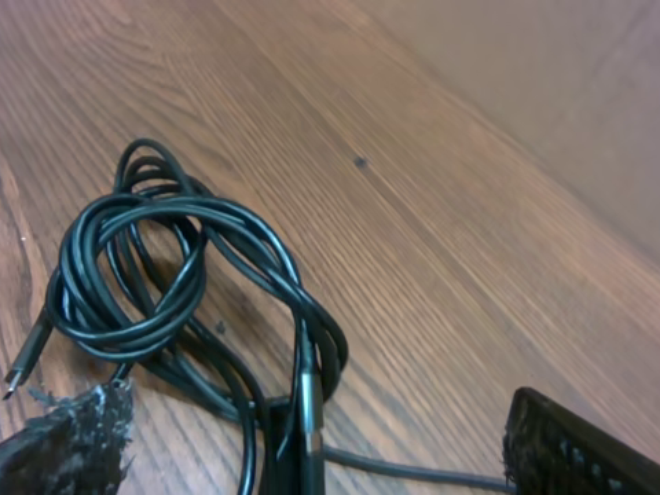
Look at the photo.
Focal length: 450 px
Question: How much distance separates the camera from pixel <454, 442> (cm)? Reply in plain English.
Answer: I'd say 20.9 centimeters.

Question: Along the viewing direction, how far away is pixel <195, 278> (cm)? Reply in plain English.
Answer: That's 17.9 centimeters.

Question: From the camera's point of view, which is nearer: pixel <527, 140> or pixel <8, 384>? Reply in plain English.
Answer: Pixel <8, 384>, by the look of it.

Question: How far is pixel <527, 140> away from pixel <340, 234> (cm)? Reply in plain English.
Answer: Around 22.6 centimeters, point to point.

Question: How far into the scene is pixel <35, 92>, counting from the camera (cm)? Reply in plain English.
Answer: Somewhere near 28.6 centimeters.

